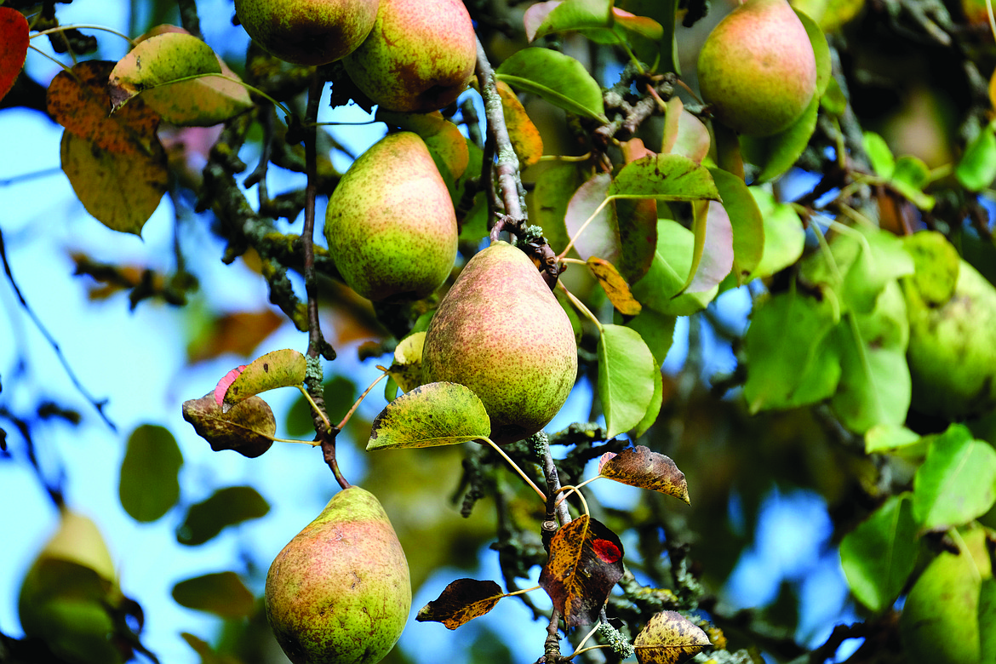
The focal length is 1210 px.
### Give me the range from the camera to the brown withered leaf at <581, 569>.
457 mm

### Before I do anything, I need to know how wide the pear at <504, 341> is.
60 mm

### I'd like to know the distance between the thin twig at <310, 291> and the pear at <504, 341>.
140 mm

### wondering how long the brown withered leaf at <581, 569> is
41 mm

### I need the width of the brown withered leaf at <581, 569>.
28 mm

